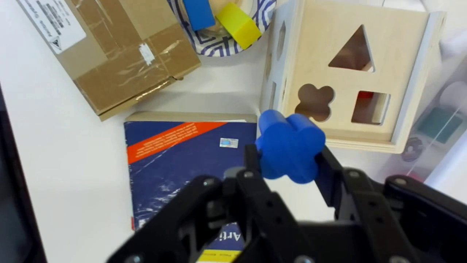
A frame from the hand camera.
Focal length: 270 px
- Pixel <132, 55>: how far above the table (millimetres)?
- 61 millimeters
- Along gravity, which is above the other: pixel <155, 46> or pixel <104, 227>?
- pixel <155, 46>
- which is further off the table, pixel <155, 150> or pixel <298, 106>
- pixel <298, 106>
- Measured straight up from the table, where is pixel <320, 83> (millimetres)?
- 129 millimeters
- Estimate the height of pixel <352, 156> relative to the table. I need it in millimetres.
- 0 millimeters
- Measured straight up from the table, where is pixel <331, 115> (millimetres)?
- 128 millimeters
